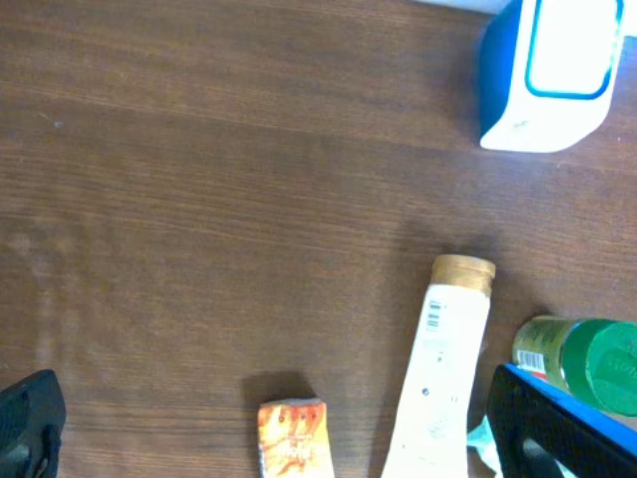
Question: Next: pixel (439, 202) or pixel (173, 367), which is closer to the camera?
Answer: It looks like pixel (173, 367) is nearer.

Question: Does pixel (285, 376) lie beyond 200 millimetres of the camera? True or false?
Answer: true

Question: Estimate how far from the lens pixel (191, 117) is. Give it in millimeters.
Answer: That's 376 millimetres.

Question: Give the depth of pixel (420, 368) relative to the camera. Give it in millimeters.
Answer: About 354 millimetres from the camera.

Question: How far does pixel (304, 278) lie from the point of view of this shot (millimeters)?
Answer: That's 375 millimetres.

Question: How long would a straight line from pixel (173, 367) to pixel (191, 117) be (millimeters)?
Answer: About 216 millimetres apart.

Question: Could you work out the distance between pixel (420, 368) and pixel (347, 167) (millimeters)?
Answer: Estimated: 182 millimetres.

